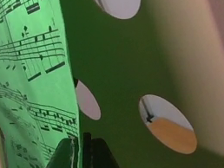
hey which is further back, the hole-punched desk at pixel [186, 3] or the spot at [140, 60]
The spot at [140, 60]

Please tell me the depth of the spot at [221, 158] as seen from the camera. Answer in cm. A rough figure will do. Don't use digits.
Nine centimetres

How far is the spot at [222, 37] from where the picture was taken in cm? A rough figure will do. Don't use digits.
Seven centimetres

